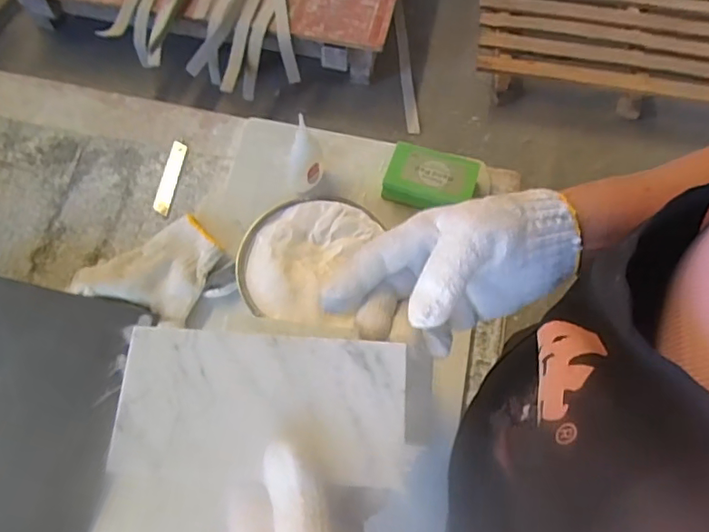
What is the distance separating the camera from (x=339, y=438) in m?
0.291

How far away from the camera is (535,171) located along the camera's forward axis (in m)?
1.736

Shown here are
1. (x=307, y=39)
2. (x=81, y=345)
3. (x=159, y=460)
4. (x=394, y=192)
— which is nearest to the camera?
(x=159, y=460)

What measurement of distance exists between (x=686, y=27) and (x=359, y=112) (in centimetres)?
109.1

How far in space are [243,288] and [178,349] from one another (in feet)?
0.660

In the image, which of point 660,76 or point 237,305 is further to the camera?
point 660,76

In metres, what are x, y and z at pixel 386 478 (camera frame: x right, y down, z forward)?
(0.017, 0.112, 0.284)

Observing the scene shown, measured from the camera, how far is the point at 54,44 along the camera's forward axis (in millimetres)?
1854

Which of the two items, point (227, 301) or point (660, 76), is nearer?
point (227, 301)

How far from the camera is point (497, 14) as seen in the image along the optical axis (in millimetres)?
1838

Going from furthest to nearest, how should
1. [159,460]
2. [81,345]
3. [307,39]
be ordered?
[307,39]
[81,345]
[159,460]

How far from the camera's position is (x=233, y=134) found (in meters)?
0.642

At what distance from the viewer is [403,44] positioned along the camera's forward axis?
170.8 centimetres

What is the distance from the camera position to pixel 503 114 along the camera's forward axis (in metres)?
1.704

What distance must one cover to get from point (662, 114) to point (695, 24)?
1.171 ft

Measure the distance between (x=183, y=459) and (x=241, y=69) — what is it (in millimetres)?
1596

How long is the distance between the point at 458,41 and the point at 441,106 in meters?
0.256

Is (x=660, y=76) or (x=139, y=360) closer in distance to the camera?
(x=139, y=360)

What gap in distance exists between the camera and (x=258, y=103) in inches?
67.65

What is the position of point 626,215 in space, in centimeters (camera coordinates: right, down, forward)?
(16.4, -3.0, 32.7)

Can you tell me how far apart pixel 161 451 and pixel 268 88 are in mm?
1609

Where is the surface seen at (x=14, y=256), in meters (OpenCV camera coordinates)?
(-0.350, -0.010, 0.557)

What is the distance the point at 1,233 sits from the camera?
568 mm
